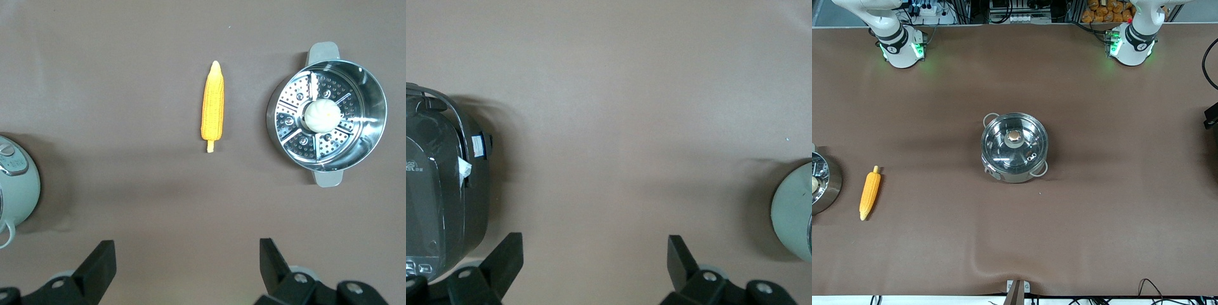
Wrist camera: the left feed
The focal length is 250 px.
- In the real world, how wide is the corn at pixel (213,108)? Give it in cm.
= 4.9
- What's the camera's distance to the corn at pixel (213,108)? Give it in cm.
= 55.1
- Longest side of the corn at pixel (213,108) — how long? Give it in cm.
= 21.0
